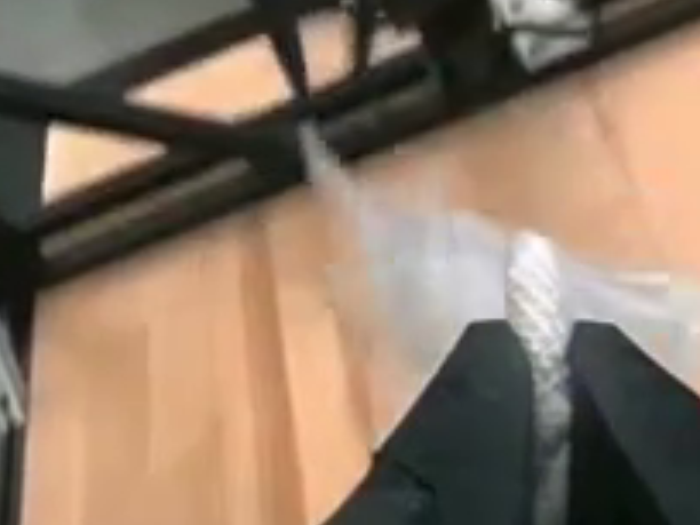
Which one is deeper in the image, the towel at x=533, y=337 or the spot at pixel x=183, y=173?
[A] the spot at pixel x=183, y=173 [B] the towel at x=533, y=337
A
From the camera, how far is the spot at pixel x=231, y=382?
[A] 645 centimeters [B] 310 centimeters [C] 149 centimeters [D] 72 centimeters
D
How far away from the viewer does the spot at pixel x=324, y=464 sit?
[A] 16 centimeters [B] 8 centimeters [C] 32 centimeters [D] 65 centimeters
D
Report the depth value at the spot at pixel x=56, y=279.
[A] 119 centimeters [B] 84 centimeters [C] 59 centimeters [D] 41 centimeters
B
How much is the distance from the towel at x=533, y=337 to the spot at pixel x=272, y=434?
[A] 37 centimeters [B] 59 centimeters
B
